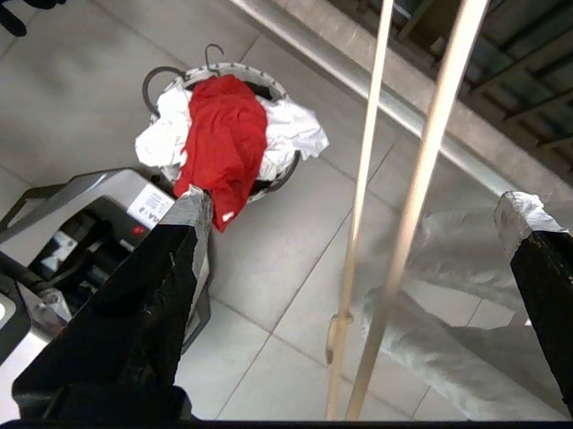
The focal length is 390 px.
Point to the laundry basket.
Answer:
(284, 173)

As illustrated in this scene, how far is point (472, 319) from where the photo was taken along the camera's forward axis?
1.443m

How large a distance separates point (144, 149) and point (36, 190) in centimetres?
37.3

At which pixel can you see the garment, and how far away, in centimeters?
[221, 143], 100.2 centimeters

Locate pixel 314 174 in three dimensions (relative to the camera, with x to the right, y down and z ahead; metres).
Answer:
(0.105, -0.145, 1.411)

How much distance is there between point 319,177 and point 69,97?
882 mm

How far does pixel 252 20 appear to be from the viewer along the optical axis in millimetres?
1358

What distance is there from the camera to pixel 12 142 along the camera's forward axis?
1.379 metres

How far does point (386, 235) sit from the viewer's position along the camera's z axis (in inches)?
56.87

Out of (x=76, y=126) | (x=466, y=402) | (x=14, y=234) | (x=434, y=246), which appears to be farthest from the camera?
(x=76, y=126)

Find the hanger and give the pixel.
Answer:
(208, 61)

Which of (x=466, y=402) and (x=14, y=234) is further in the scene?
(x=14, y=234)

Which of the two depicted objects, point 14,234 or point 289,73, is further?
point 289,73

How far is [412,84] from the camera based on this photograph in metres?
1.149

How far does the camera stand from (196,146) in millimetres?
1014

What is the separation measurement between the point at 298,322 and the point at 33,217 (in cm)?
88.1

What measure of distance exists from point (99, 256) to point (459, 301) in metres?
1.254

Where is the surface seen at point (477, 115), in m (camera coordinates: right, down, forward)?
(0.590, -0.307, 1.151)

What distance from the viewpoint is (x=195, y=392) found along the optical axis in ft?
4.651

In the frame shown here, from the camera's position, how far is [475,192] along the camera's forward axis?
1440 mm
